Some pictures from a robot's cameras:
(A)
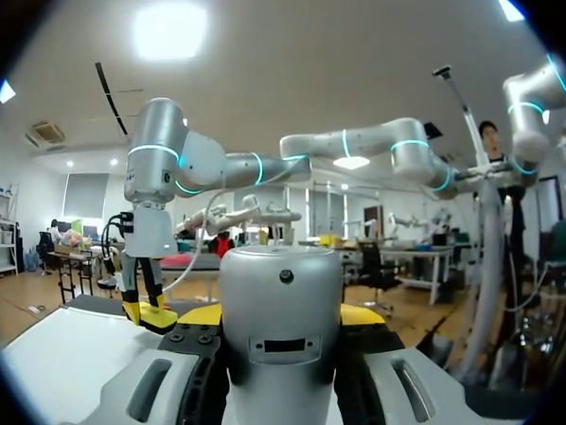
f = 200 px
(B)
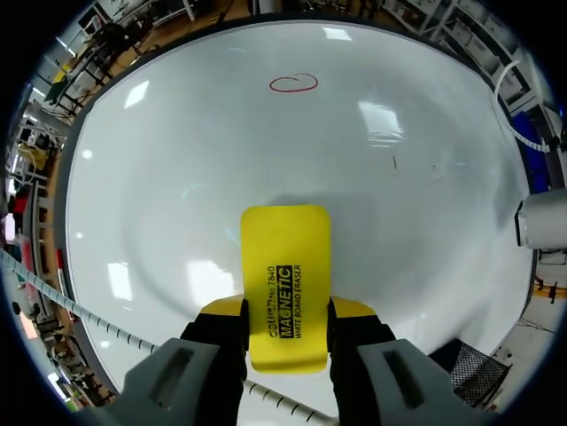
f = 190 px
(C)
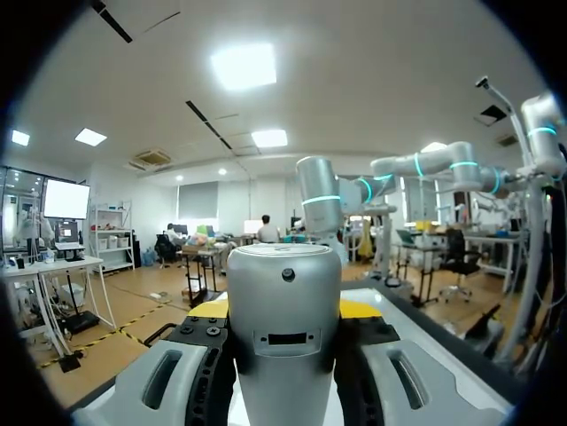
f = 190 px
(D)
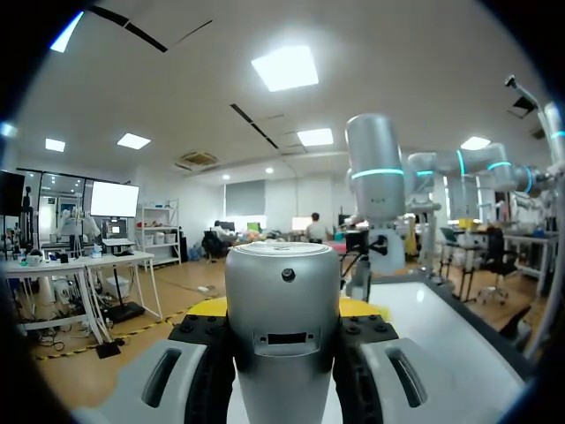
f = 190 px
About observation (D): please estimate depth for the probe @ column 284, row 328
~0.07m
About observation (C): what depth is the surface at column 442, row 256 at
~2.95m
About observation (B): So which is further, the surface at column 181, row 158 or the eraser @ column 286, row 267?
The surface at column 181, row 158
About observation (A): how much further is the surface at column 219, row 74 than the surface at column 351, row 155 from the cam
~1.13m
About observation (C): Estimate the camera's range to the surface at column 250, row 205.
~5.13m
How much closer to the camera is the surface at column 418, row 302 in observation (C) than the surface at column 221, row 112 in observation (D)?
0.52m
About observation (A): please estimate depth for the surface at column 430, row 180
~0.51m
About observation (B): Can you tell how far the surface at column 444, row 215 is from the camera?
~0.12m
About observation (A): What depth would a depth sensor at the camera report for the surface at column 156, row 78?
~1.54m
